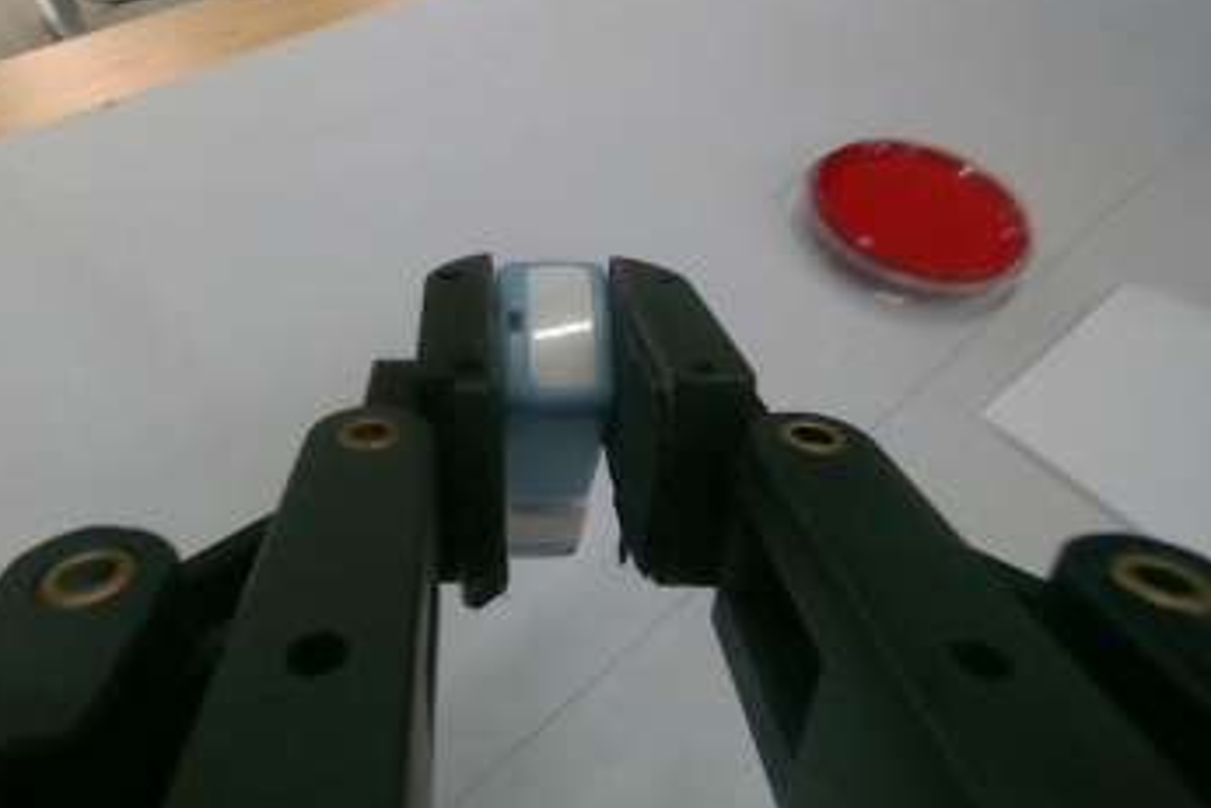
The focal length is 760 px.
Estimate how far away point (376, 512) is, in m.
0.068
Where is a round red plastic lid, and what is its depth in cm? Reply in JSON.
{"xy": [915, 215], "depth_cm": 26.8}
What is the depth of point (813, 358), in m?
0.242
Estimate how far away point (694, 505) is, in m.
0.090
